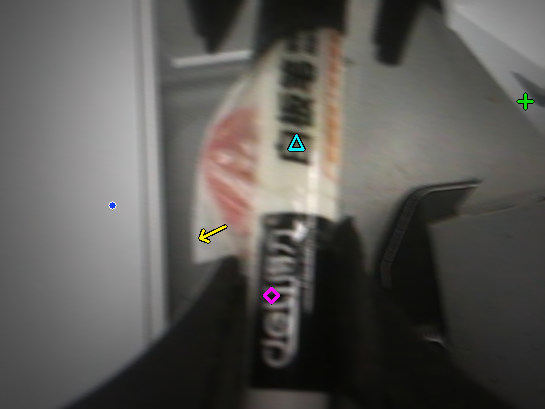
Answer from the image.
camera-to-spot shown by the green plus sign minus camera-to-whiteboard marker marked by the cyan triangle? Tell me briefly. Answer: 13.6 in behind.
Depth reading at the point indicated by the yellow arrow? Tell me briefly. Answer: Roughly 5.2 in from the viewpoint.
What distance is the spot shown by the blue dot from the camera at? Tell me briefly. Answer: Roughly 16.2 in.
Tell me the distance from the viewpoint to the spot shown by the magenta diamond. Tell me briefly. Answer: Its depth is about 4.2 in.
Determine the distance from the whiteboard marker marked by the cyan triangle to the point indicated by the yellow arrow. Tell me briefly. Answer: 1.3 in
